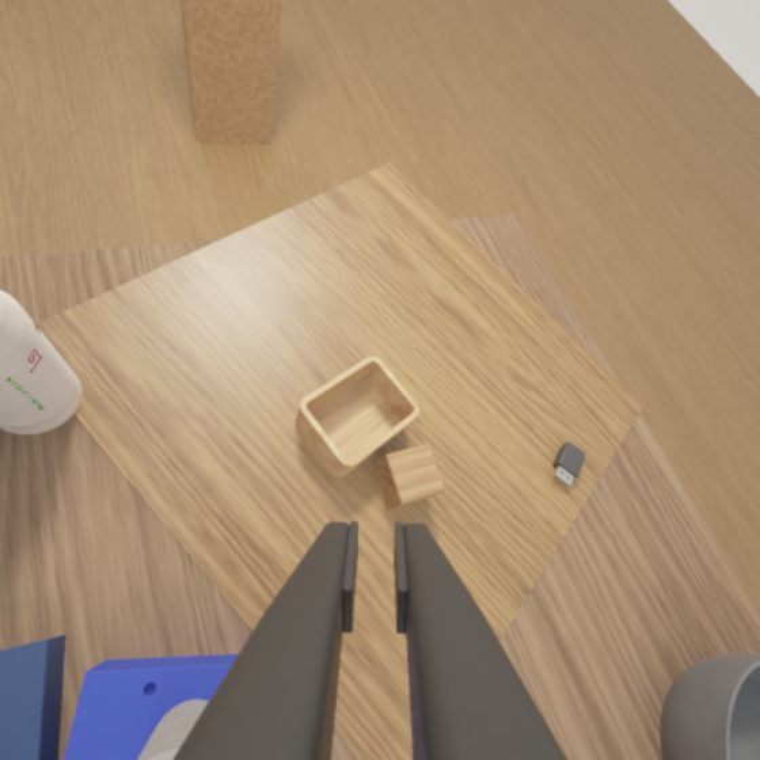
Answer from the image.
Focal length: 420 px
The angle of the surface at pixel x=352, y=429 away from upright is 90 deg.
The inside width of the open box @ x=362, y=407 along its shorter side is 4.6cm.
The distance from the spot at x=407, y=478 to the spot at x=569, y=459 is 14.8cm.
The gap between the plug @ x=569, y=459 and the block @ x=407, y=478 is 10.8cm.
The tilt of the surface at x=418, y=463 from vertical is 90 deg.
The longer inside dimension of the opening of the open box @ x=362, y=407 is 6.1cm.
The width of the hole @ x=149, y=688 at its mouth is 0.5cm.
